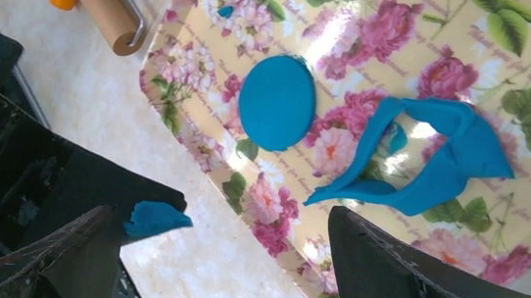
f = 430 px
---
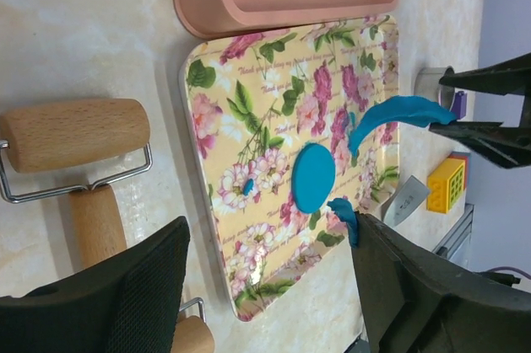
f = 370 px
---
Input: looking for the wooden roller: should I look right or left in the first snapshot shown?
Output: left
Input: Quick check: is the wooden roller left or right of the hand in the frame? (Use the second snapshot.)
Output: left
